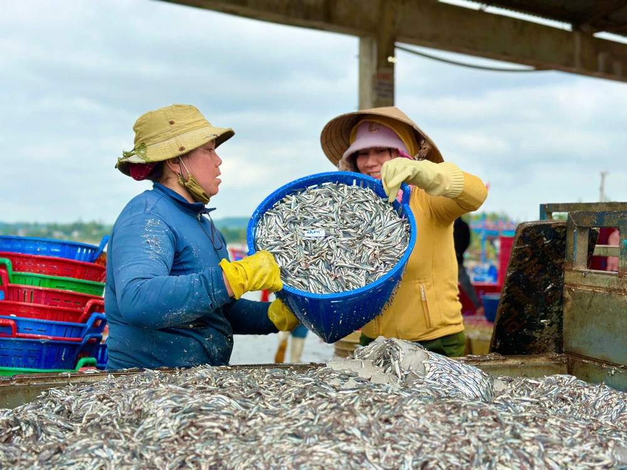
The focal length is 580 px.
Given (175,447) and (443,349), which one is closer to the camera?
(175,447)

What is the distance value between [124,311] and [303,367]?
0.81m

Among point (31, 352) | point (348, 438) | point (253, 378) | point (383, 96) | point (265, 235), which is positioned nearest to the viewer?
point (348, 438)

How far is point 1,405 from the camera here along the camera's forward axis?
2.22m

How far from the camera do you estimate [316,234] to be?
8.68 ft

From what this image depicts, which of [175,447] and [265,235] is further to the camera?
[265,235]

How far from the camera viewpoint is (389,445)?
5.16 ft

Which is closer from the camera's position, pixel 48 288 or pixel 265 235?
pixel 265 235

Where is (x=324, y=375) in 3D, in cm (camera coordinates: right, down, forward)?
(4, 52, 215)

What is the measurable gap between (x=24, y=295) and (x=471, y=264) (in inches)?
474

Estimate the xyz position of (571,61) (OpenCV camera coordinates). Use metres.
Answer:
(3.49, -2.35, 7.89)

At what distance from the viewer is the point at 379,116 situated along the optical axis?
319 centimetres

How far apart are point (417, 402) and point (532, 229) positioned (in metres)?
1.45

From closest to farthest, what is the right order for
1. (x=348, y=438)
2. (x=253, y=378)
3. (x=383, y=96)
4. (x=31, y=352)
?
(x=348, y=438) → (x=253, y=378) → (x=31, y=352) → (x=383, y=96)

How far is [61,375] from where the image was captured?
2377 millimetres

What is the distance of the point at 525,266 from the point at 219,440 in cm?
190

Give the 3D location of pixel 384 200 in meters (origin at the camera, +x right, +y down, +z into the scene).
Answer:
(0.33, -0.16, 2.72)

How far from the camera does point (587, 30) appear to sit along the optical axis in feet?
26.0

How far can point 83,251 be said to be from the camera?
11.2ft

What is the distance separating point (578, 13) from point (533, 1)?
93 cm

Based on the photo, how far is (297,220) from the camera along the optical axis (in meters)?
2.69

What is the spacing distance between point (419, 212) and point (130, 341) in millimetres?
1533

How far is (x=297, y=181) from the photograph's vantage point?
2785mm
